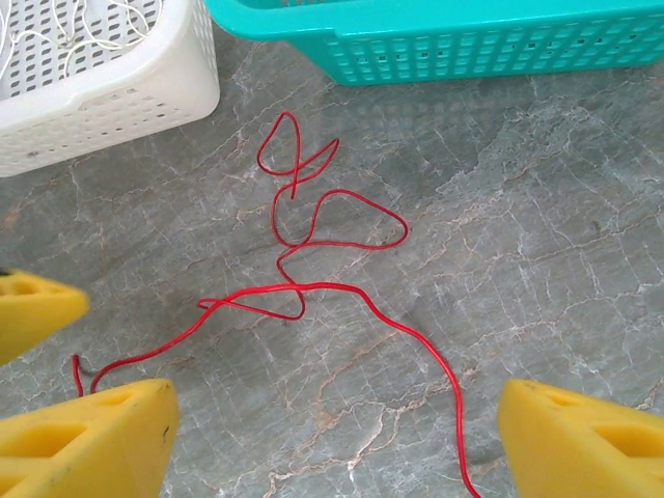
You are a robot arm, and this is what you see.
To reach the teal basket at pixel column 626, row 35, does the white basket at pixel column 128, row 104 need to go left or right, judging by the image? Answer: right
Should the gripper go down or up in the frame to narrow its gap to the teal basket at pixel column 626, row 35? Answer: up
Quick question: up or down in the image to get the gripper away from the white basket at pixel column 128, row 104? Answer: down
